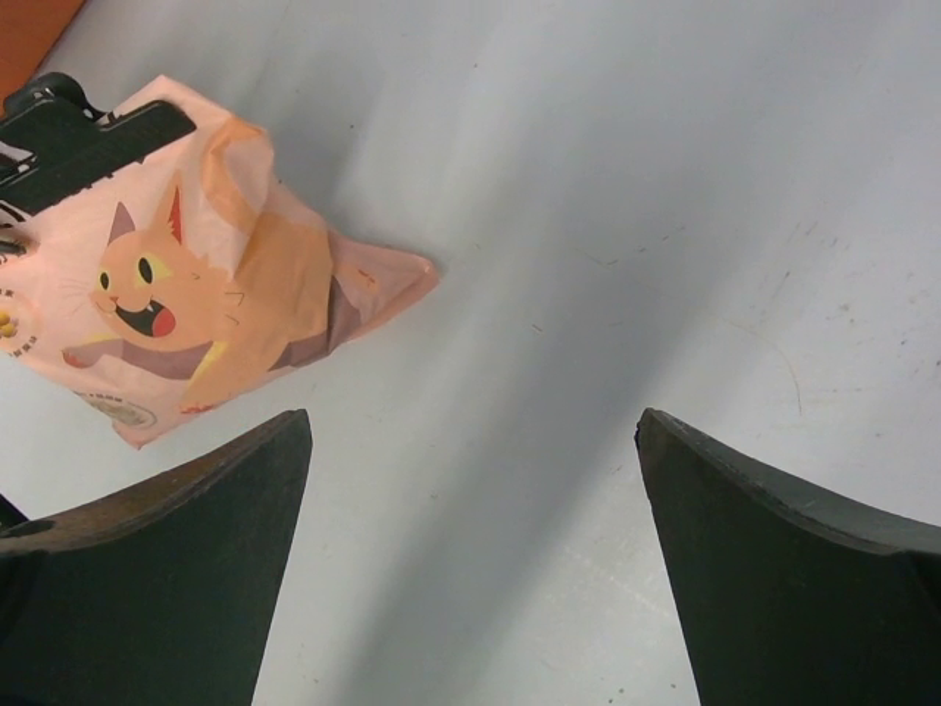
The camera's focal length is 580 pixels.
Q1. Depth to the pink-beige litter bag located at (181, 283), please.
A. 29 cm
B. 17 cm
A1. A. 29 cm

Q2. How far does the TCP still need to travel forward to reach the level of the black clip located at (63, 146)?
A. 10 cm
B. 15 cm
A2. B. 15 cm

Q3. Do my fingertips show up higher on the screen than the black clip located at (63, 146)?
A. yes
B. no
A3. B. no

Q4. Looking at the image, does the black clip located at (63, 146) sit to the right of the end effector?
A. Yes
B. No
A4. B. No

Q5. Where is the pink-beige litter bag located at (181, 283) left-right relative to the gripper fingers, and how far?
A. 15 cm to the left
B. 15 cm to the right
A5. A. 15 cm to the left

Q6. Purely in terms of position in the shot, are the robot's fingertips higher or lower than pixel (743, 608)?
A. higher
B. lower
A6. A. higher

